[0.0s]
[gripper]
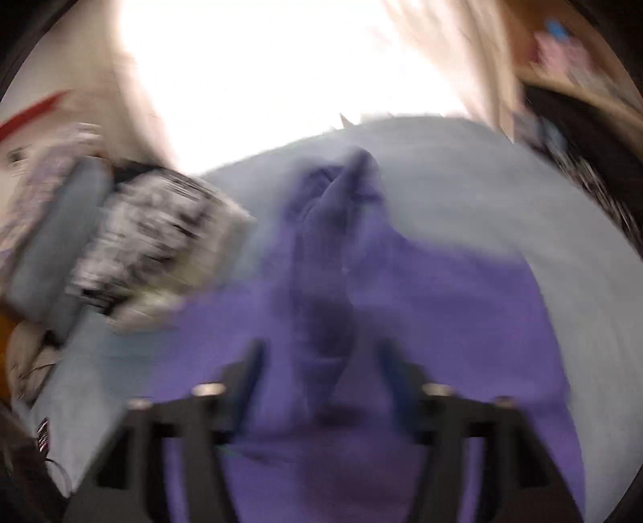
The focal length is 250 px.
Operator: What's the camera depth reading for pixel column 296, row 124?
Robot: 100.1 centimetres
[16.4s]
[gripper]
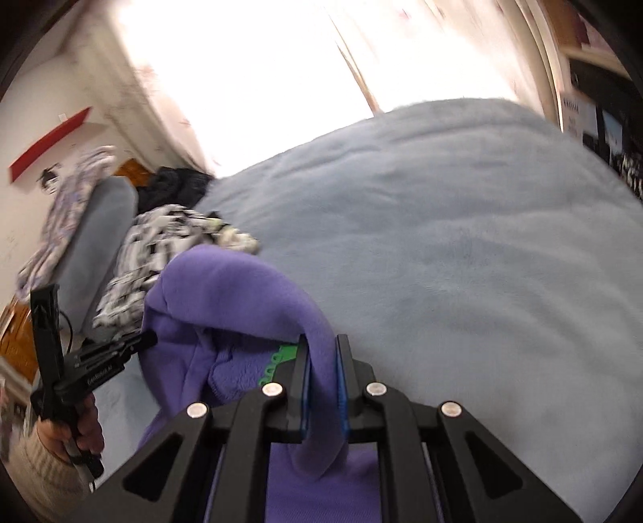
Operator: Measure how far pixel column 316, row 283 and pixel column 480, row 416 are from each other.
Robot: 26.7 centimetres
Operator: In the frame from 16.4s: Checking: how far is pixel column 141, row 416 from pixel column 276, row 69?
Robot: 123.8 centimetres
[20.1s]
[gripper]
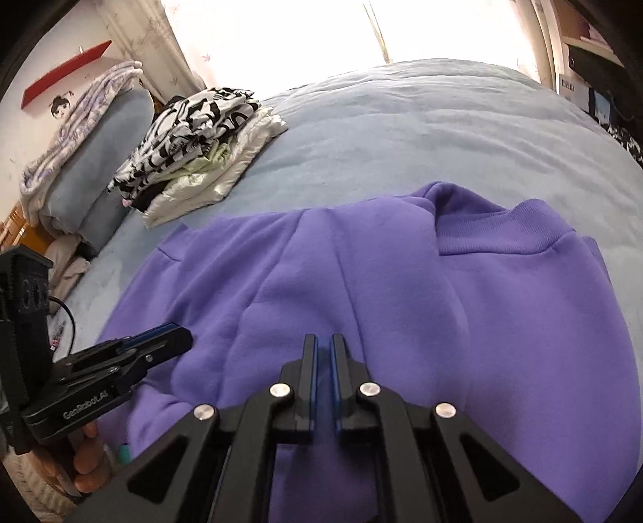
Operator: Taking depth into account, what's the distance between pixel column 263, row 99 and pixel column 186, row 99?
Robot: 75.9 centimetres
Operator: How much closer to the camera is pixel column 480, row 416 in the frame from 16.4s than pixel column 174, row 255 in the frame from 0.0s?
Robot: 17.3 centimetres
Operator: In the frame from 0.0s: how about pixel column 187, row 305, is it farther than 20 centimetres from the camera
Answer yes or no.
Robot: Yes
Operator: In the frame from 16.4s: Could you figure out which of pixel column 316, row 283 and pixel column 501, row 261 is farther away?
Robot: Pixel column 316, row 283
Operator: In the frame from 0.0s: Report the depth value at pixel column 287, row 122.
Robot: 99.2 centimetres
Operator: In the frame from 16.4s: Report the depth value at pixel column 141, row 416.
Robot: 31.6 centimetres
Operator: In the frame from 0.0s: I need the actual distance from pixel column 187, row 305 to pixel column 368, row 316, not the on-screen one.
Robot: 27.8 centimetres
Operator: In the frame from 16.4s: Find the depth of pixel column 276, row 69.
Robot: 75.4 centimetres
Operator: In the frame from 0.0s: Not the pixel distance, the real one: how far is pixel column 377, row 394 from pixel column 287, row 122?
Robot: 117.4 centimetres
